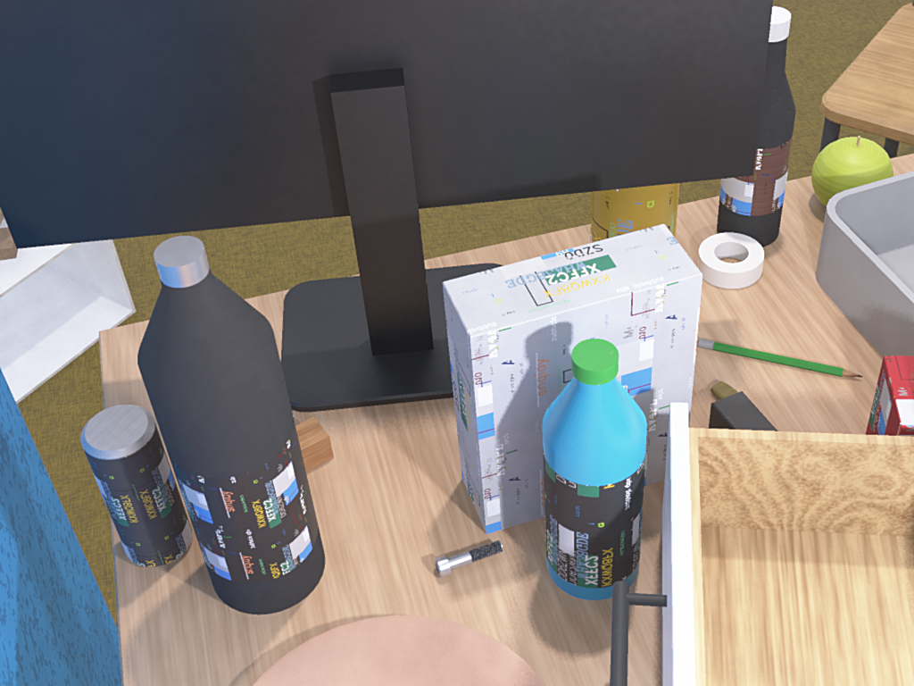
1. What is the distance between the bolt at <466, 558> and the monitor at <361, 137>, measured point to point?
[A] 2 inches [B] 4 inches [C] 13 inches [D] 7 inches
C
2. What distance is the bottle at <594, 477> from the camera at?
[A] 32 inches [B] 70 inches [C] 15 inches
A
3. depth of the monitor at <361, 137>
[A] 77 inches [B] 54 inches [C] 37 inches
C
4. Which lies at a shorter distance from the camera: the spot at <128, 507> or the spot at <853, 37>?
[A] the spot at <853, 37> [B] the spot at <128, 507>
B
